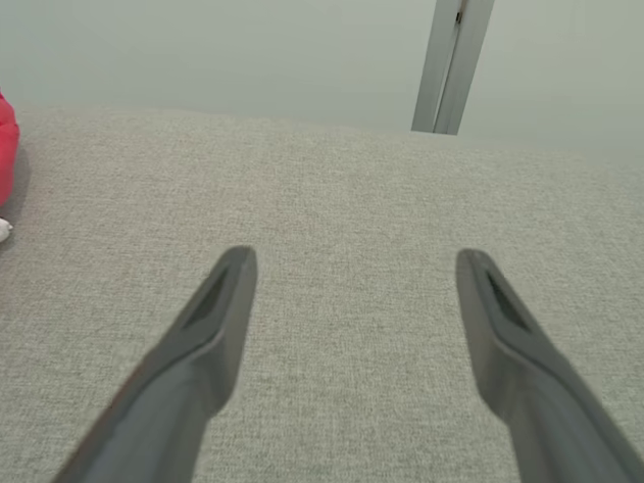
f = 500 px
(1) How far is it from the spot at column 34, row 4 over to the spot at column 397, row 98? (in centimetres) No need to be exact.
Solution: 52 centimetres
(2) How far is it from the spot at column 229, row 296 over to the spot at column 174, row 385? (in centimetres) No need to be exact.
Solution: 2 centimetres
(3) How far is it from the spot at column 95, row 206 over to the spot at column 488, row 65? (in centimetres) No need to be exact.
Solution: 61 centimetres
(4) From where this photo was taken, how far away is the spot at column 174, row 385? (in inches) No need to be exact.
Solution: 3 inches
